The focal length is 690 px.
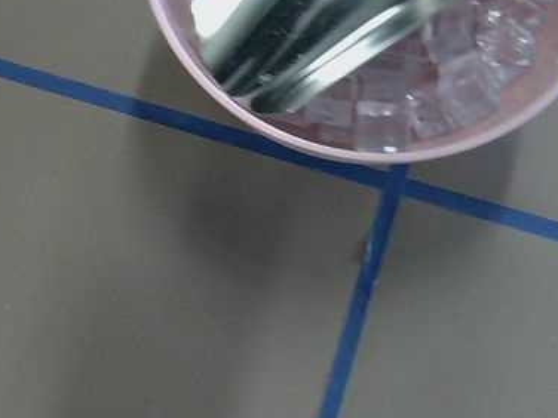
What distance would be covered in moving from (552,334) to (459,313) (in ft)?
0.16

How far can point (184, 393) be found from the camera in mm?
354

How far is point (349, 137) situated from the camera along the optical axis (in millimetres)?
327

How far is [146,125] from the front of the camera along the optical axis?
0.38m

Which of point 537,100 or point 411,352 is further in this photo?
point 411,352

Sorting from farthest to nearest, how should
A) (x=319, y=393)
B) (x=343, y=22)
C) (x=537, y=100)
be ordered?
(x=319, y=393), (x=343, y=22), (x=537, y=100)

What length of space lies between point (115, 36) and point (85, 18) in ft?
0.07

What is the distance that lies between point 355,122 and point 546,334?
15.2cm

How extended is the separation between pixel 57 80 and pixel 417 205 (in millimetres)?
209

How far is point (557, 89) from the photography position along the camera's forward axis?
0.28 metres

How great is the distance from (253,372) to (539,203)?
0.18 metres

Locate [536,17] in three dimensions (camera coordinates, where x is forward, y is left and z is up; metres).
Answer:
(0.332, -0.120, 0.090)

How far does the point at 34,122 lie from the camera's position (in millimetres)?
375

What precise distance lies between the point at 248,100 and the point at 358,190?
8.8 cm

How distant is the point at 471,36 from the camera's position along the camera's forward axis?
0.33m

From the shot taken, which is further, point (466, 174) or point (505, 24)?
point (466, 174)

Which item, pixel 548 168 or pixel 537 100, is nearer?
pixel 537 100

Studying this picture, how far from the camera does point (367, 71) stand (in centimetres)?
32.2

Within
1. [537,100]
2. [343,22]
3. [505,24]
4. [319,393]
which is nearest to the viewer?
[537,100]

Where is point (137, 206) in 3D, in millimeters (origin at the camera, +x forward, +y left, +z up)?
(368, 77, 1)

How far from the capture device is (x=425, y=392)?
1.166 ft

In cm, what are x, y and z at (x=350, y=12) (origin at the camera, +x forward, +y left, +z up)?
(30.7, -3.1, 8.6)

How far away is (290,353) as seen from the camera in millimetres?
358
